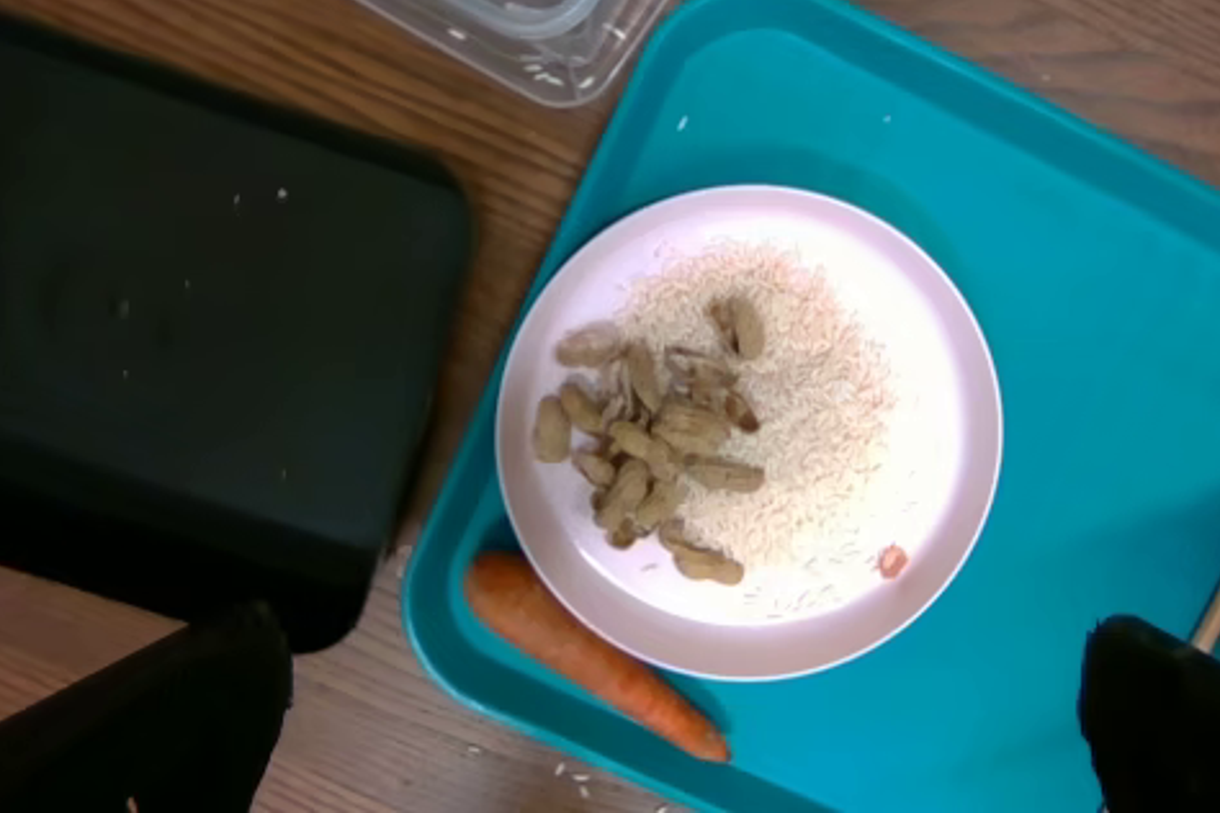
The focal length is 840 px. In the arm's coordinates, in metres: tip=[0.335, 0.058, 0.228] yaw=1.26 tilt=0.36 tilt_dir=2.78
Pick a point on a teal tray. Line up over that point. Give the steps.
Teal tray: pixel (1174, 315)
Where the gripper would land: (673, 386)
Error right in the picture: about 0.193 m
Error up in the picture: about 0.026 m
Picture right, in the arm's axes = (cos(yaw), sin(yaw)) = (cos(1.26), sin(1.26)) = (0.306, 0.952)
Picture up, in the arm's axes = (-sin(yaw), cos(yaw)) = (-0.952, 0.306)
Move = error right * picture right + error up * picture up = 0.193 * (0.306, 0.952) + 0.026 * (-0.952, 0.306) = (0.034, 0.192) m
Goal = tip + move = (0.335, 0.058) + (0.034, 0.192) = (0.369, 0.250) m
Length of the move = sqrt(0.034^2 + 0.192^2) = 0.195 m
Already lined up (within 0.02 m)? 0.195 >= 0.02, so no
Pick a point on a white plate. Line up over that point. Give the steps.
White plate: pixel (670, 618)
Where the gripper would land: (673, 386)
Error right in the picture: about -0.001 m
Error up in the picture: about -0.094 m
Picture right, in the arm's axes = (cos(yaw), sin(yaw)) = (cos(1.26), sin(1.26)) = (0.306, 0.952)
Picture up, in the arm's axes = (-sin(yaw), cos(yaw)) = (-0.952, 0.306)
Move = error right * picture right + error up * picture up = -0.001 * (0.306, 0.952) + (-0.094) * (-0.952, 0.306) = (0.089, -0.030) m
Goal = tip + move = (0.335, 0.058) + (0.089, -0.030) = (0.424, 0.028) m
Length of the move = sqrt(0.089^2 + (-0.030)^2) = 0.094 m
Already lined up (within 0.02 m)? 0.094 >= 0.02, so no
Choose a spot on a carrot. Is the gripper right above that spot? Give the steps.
Carrot: pixel (516, 605)
Where the gripper would land: (673, 386)
Error right in the picture: about -0.059 m
Error up in the picture: about -0.082 m
Picture right, in the arm's axes = (cos(yaw), sin(yaw)) = (cos(1.26), sin(1.26)) = (0.306, 0.952)
Picture up, in the arm's axes = (-sin(yaw), cos(yaw)) = (-0.952, 0.306)
Move = error right * picture right + error up * picture up = -0.059 * (0.306, 0.952) + (-0.082) * (-0.952, 0.306) = (0.060, -0.081) m
Goal = tip + move = (0.335, 0.058) + (0.060, -0.081) = (0.395, -0.023) m
Length of the move = sqrt(0.060^2 + (-0.081)^2) = 0.101 m
Lined up (within 0.02 m)? 0.101 >= 0.02, so no
